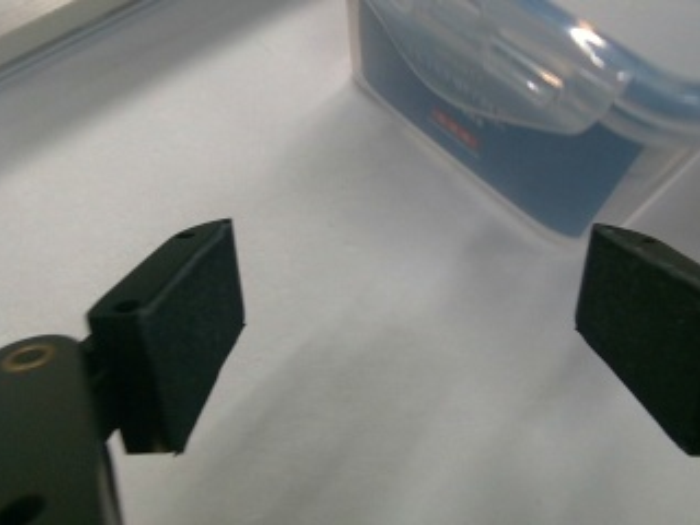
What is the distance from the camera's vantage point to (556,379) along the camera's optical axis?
4.98 inches

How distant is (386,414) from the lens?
4.90 inches

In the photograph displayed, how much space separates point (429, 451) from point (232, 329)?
5.9 cm

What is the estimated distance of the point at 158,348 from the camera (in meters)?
0.073

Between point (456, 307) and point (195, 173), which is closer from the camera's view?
point (456, 307)

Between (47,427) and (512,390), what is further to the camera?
(512,390)

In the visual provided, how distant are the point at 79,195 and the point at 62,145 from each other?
25mm

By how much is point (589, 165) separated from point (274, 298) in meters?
0.094

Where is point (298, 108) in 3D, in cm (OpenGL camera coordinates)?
(-1.9, 5.7, -17.7)

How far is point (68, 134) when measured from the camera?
0.175 m

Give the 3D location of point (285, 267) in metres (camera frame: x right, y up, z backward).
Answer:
(-0.019, -0.002, -0.146)

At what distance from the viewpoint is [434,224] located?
151 mm

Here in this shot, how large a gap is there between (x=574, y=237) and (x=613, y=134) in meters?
0.045

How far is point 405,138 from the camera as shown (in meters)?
0.168

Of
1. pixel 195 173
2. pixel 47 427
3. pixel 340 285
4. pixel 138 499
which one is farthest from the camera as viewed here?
pixel 195 173

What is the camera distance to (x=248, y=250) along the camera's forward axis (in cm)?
14.9

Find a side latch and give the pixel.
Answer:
(521,75)

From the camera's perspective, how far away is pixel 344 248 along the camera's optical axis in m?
0.148
